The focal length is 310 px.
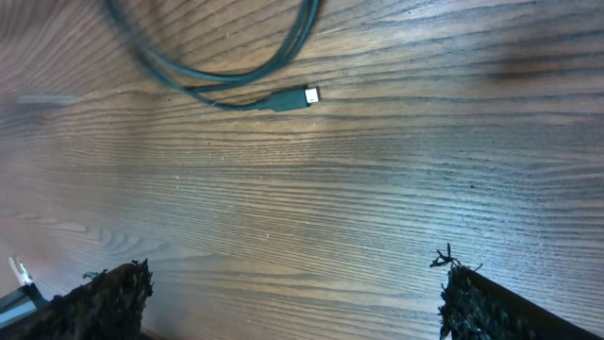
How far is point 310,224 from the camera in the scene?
215 mm

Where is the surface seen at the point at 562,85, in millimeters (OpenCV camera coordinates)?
(103, -33, 119)

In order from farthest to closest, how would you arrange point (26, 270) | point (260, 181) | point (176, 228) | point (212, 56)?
point (26, 270) → point (176, 228) → point (260, 181) → point (212, 56)

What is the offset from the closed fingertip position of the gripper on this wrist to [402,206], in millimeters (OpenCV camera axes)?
(59, -13, 79)

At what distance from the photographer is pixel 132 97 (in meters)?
0.255

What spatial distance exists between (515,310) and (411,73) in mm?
108

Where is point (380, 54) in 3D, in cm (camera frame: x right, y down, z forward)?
(3.9, -5.5, 14.7)

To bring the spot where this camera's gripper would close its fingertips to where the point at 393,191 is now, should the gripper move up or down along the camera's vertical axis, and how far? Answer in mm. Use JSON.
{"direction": "up", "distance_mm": 22}

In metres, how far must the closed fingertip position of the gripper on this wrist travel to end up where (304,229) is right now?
0.125

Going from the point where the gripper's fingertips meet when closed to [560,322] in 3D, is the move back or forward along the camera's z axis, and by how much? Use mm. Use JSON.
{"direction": "back", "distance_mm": 33}

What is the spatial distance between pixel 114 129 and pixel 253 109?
0.561ft

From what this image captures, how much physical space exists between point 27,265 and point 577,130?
0.967 meters

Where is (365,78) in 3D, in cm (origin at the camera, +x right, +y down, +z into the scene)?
(3.4, -4.5, 15.5)

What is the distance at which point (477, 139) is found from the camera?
14.2cm

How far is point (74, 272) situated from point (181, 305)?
1.009ft

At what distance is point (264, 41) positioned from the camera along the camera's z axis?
174 mm

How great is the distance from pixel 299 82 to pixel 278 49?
0.022 meters

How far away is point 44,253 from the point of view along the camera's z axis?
0.584 m

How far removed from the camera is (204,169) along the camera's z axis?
24.7cm

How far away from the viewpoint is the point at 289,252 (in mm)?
238

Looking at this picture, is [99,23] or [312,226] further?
[99,23]

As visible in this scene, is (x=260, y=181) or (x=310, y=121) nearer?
(x=310, y=121)

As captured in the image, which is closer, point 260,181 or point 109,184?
point 260,181

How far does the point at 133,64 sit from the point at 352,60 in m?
0.179

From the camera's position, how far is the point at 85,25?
24.7 cm

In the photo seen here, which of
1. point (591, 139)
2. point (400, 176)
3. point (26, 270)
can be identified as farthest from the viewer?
point (26, 270)

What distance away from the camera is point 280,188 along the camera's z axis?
214mm
